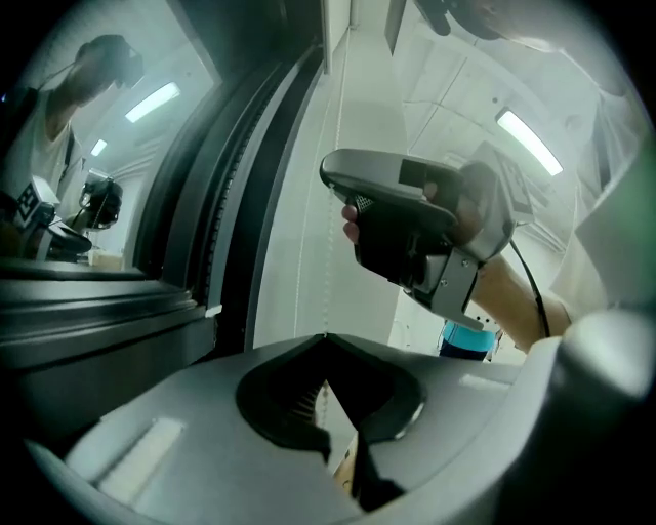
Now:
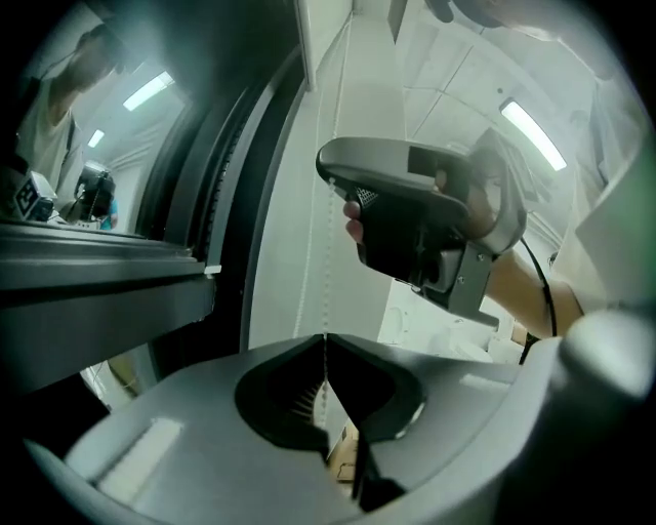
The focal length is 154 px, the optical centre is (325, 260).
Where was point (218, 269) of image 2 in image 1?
[219, 309]
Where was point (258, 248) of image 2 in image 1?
[260, 282]
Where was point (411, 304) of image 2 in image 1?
[412, 316]
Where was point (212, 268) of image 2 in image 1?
[213, 309]
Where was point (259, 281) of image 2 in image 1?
[262, 315]
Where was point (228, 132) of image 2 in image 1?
[225, 159]
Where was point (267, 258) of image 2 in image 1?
[269, 292]
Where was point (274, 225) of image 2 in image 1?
[276, 257]
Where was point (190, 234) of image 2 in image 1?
[189, 272]
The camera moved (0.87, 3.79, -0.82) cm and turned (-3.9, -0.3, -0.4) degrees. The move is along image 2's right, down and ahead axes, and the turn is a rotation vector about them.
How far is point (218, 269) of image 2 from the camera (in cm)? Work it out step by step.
In image 1: (219, 309)
Lens distortion: too large to triangulate
Estimated depth ≈ 19.9 cm
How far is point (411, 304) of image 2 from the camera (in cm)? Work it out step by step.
In image 1: (412, 316)
Lens distortion: too large to triangulate
Estimated depth ≈ 170.2 cm
